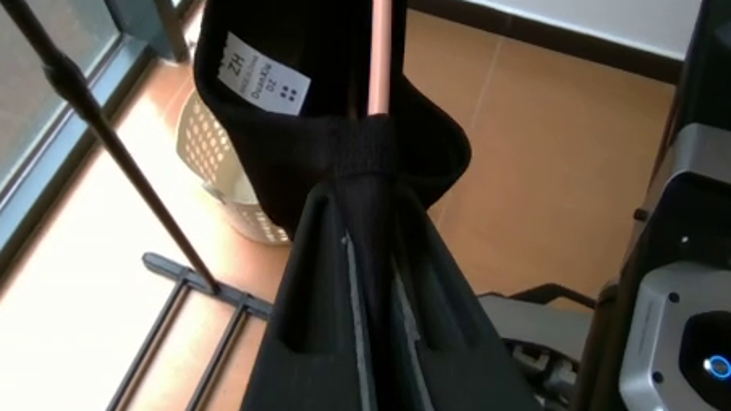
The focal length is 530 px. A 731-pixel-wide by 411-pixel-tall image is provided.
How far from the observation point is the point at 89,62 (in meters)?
1.407

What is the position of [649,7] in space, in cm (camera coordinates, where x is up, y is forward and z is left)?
(52.2, 144.9, -74.4)

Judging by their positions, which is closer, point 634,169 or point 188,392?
point 188,392

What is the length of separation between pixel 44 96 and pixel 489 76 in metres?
1.213

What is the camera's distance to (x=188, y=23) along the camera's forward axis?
1.605 m

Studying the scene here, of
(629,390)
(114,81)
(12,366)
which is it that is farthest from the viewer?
(114,81)

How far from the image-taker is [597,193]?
55.16 inches

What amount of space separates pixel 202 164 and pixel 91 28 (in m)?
0.558

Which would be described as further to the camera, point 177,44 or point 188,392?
point 177,44

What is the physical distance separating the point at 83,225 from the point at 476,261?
99.1 centimetres

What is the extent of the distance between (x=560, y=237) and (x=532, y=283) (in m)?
0.148

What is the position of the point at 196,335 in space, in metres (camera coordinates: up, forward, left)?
(-0.301, 1.180, 0.391)

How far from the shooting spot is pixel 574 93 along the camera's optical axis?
1544 millimetres

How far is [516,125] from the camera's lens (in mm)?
1487

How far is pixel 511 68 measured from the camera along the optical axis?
157.5 centimetres

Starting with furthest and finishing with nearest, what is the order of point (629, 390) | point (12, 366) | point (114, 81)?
point (114, 81) → point (12, 366) → point (629, 390)

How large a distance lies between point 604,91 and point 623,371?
1.345 meters

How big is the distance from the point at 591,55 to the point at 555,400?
1049 mm

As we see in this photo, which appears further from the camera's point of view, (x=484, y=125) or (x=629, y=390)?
(x=484, y=125)

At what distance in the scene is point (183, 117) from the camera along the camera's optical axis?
43.27 inches

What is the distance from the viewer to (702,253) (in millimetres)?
424

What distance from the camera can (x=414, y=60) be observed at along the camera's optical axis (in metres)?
1.581

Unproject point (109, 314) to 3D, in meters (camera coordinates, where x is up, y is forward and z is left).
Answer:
(-0.258, 1.186, 0.605)
